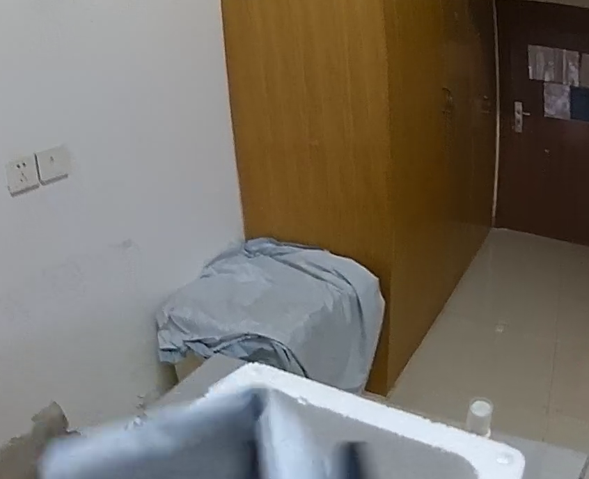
I want to know how far the surface at (153,267) is from the camera. around 128.5 centimetres
Report the depth value at the surface at (379,175). around 128.9 centimetres
Roughly how far is the surface at (33,83) from the surface at (388,442) in the actual scene? around 111.4 centimetres
Does the surface at (33,83) appear closer to the camera than the surface at (473,454) in this picture? Reply YES or NO. NO
What's the z-distance of the surface at (287,316) from the camera? around 114.0 centimetres
Please report the distance between the lens and the surface at (388,442). around 19.7 centimetres
